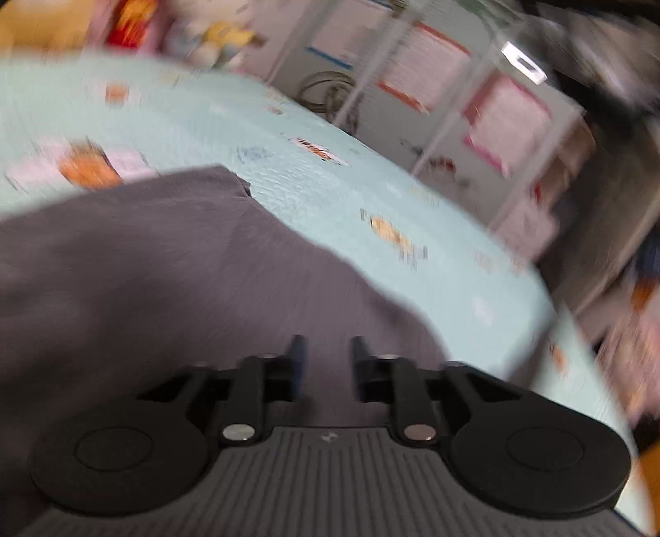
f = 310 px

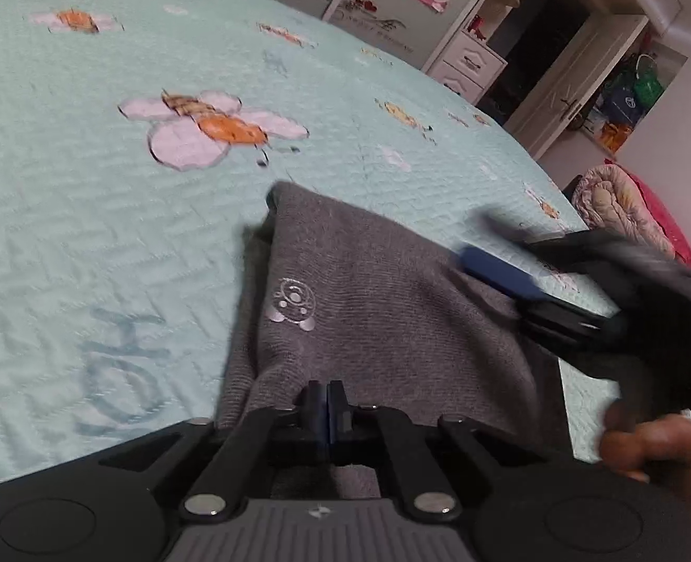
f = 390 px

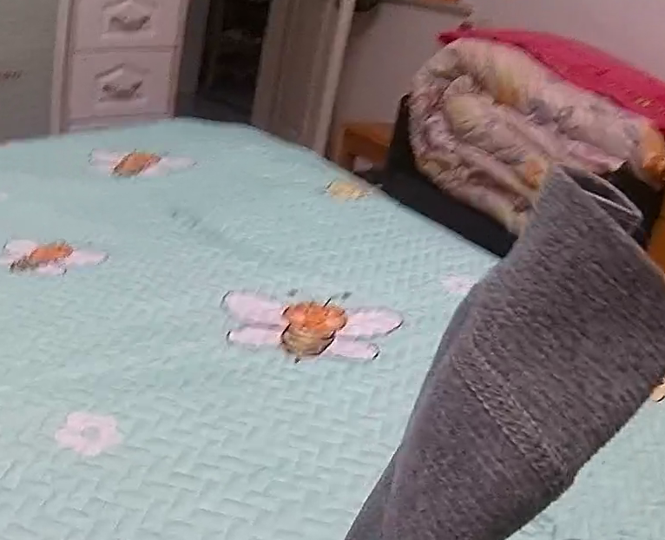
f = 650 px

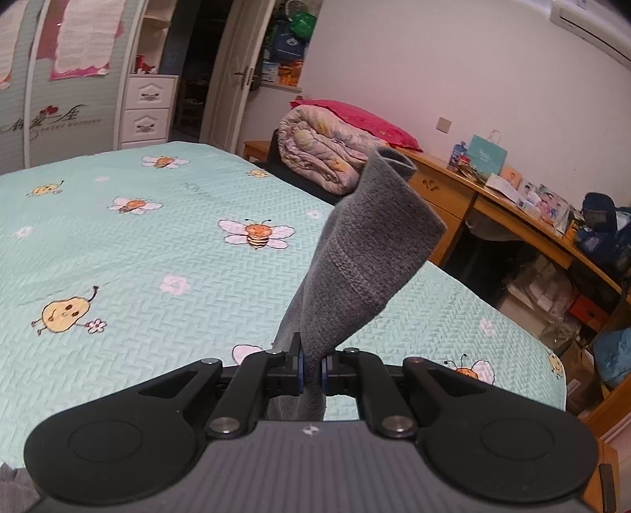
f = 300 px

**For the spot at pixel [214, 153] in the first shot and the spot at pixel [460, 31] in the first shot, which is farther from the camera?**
The spot at pixel [460, 31] in the first shot lies farther out.

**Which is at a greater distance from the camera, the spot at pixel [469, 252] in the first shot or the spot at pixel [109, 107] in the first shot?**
My answer is the spot at pixel [469, 252] in the first shot.

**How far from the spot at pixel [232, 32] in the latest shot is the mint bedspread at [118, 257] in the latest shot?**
About 112.4 inches, straight-line.

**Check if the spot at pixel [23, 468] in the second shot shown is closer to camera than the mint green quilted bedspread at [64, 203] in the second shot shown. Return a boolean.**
true

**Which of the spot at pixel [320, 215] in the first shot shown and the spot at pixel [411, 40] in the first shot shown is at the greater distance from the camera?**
That would be the spot at pixel [411, 40] in the first shot shown.

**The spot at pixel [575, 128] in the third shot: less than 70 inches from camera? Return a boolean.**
true

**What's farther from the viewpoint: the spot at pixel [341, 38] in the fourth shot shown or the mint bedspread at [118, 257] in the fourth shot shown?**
That's the spot at pixel [341, 38] in the fourth shot shown.

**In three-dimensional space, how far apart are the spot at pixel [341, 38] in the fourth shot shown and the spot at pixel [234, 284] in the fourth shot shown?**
Best guess: 87.6 inches.

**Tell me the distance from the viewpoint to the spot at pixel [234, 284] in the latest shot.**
Approximately 20.2 inches.

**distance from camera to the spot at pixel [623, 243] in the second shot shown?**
5.6 inches from the camera.

